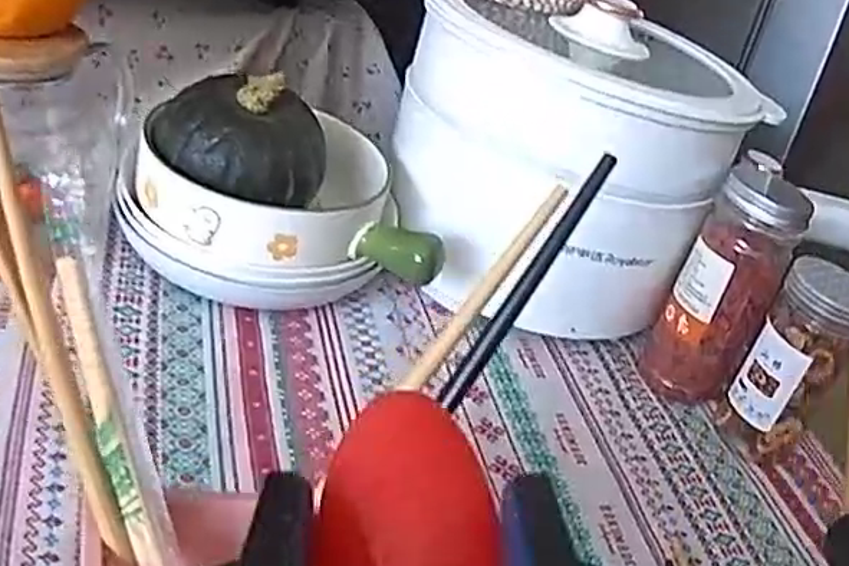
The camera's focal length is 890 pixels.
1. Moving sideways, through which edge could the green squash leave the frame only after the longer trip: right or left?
right
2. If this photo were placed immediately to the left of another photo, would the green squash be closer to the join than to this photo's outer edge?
no
